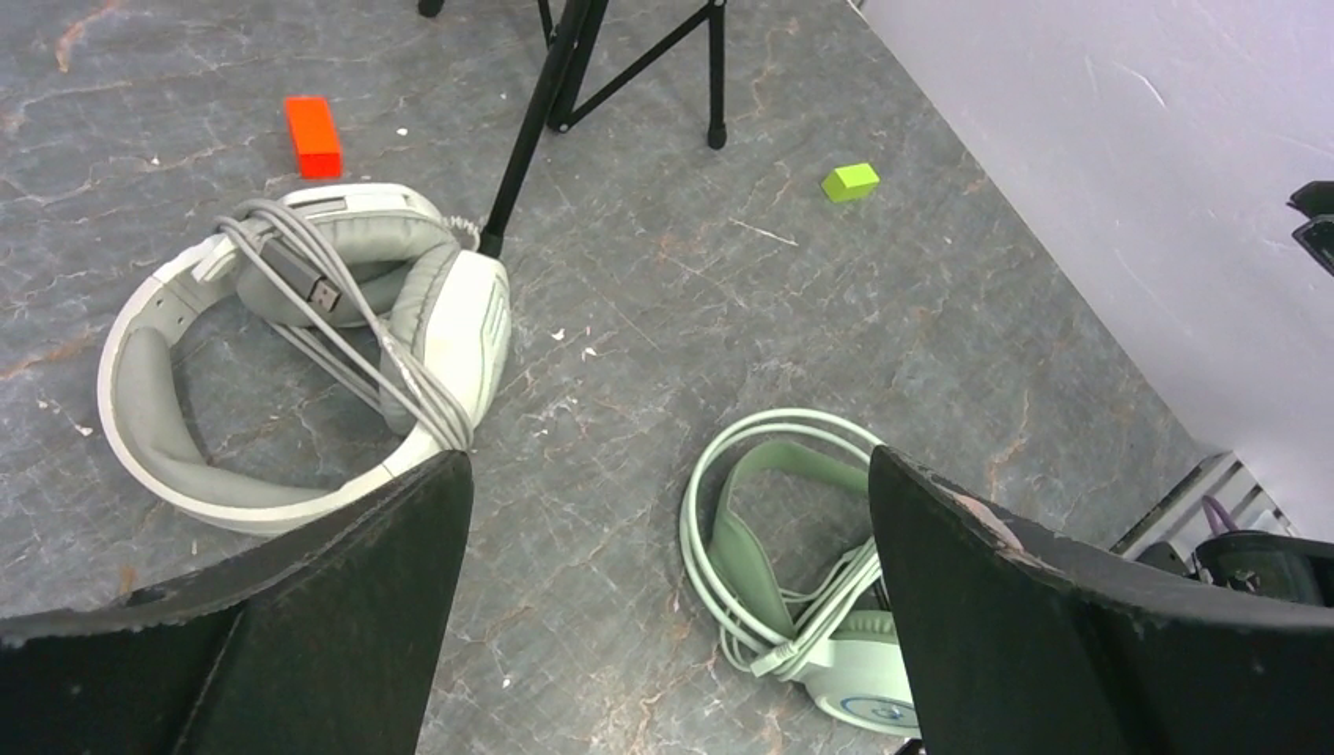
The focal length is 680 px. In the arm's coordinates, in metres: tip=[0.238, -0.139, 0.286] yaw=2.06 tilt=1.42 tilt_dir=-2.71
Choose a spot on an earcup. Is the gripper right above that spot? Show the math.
Earcup: at (409, 318)
Where the gripper would land: (497, 655)
Error right in the image ≈ -0.075 m
Error up in the image ≈ 0.145 m
Image right, in the arm's axes = (cos(yaw), sin(yaw)) = (cos(2.06), sin(2.06)) = (-0.470, 0.883)
Image up, in the arm's axes = (-sin(yaw), cos(yaw)) = (-0.883, -0.470)
Move = error right · image right + error up · image up = -0.075 · (-0.470, 0.883) + 0.145 · (-0.883, -0.470) = (-0.093, -0.134) m
New position = tip + move = (0.238, -0.139) + (-0.093, -0.134) = (0.145, -0.273) m
Length of the move = √((-0.093)² + (-0.134)²) = 0.163 m
Lined up (within 0.02 m)? 0.163 ≥ 0.02, so no
